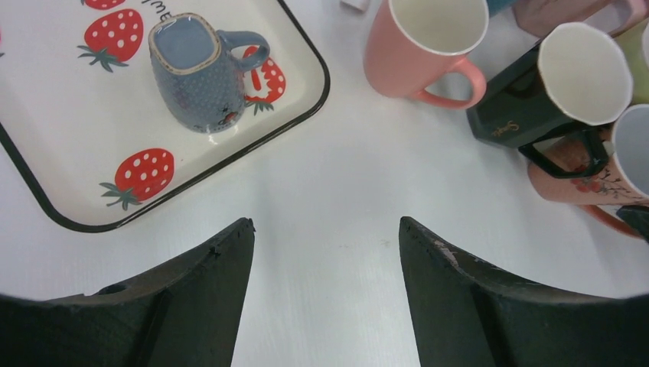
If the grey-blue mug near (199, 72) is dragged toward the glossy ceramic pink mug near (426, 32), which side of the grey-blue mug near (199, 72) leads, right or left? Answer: Right
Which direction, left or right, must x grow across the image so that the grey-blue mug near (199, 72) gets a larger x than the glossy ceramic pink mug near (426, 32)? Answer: Left
